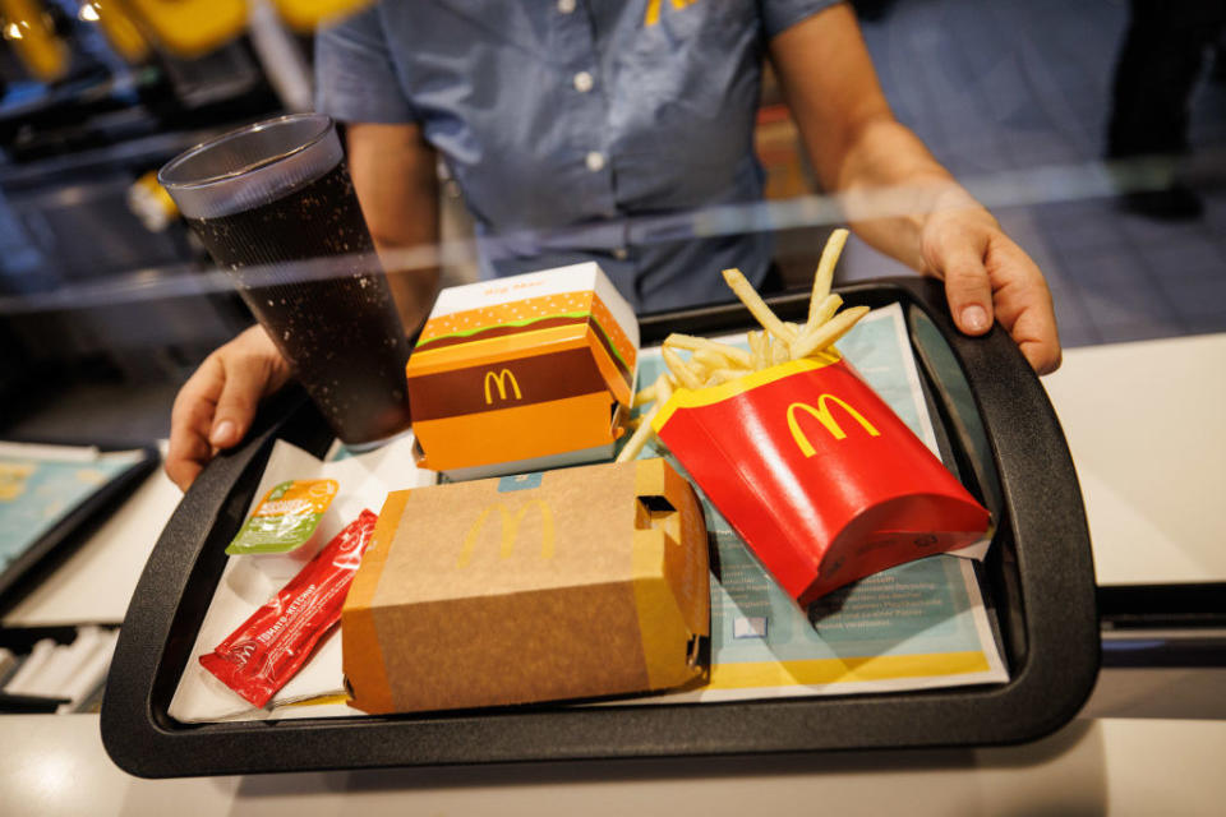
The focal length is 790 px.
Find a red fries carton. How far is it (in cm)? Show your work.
Pixel: (819, 475)
Endpoints: (665, 404), (975, 541)
Apparent span = √((975 − 665)² + (541 − 404)²) = 339 px
Real span ≈ 13.6 cm
Distance = focal length × real span ÷ apparent span = 790 × 13.6 ÷ 339 = 31.7 cm
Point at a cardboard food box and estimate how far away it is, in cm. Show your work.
Pixel: (530, 590)
Endpoints: (341, 628), (706, 554)
Apparent span = √((706 − 341)² + (628 − 554)²) = 372 px
Real span ≈ 14.2 cm
Distance = focal length × real span ÷ apparent span = 790 × 14.2 ÷ 372 = 30.2 cm
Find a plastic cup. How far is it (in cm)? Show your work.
Pixel: (303, 264)
Endpoints: (231, 132), (392, 435)
Apparent span = √((392 − 231)² + (435 − 132)²) = 343 px
Real span ≈ 16.8 cm
Distance = focal length × real span ÷ apparent span = 790 × 16.8 ÷ 343 = 38.7 cm
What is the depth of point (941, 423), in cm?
37.9
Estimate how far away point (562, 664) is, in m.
0.297
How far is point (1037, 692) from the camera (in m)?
0.277
